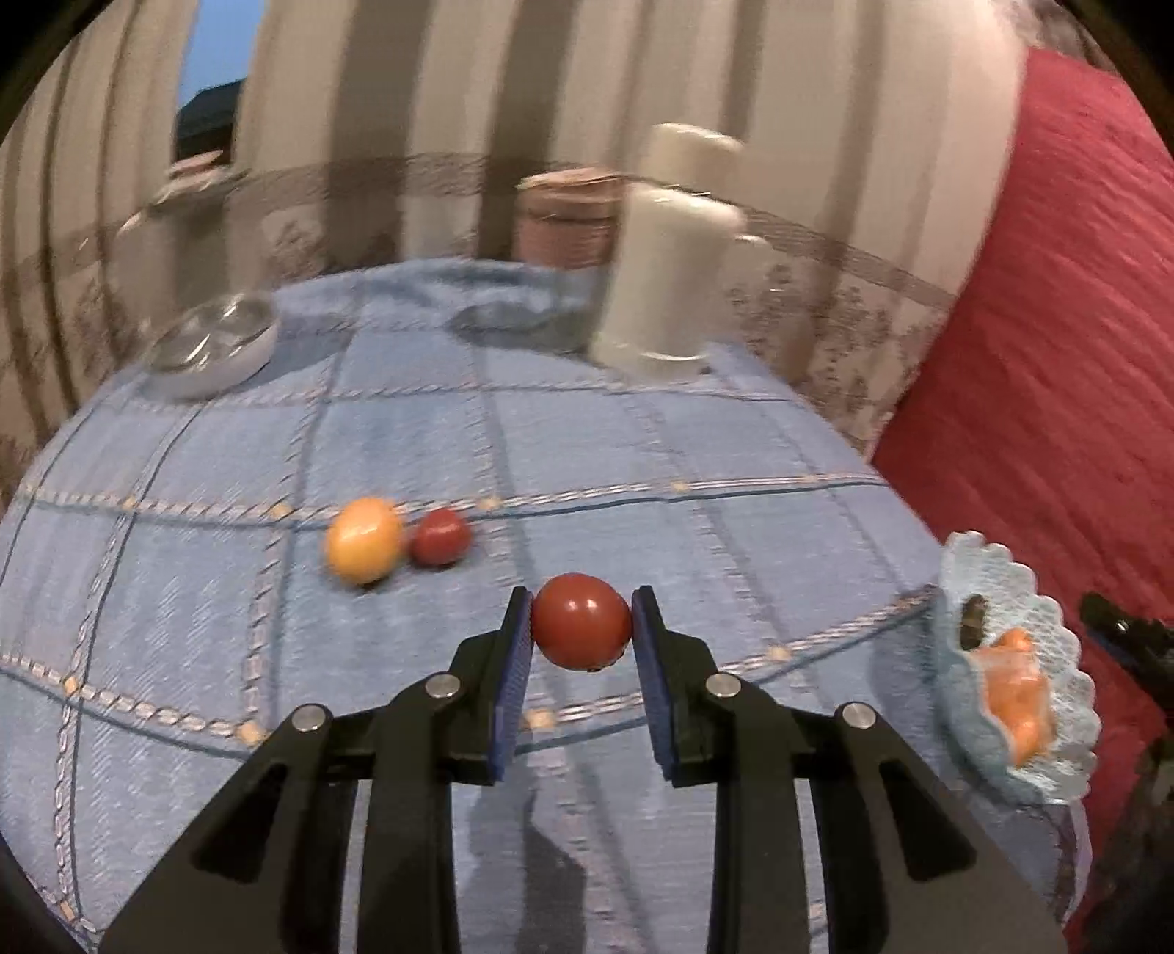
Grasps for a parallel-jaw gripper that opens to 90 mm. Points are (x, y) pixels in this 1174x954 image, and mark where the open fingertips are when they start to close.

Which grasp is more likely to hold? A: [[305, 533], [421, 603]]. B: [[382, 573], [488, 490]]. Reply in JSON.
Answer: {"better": "A", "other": "finger_hits_object"}

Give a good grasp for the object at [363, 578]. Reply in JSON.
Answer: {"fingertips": [[330, 510], [412, 608]]}

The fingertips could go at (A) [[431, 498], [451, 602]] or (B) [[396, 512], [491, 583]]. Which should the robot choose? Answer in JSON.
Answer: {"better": "A", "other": "blocked"}

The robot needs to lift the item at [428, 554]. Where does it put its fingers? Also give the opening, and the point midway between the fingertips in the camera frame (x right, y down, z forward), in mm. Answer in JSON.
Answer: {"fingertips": [[437, 598], [450, 501]], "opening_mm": 64, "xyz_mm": [-71, 31, 220]}

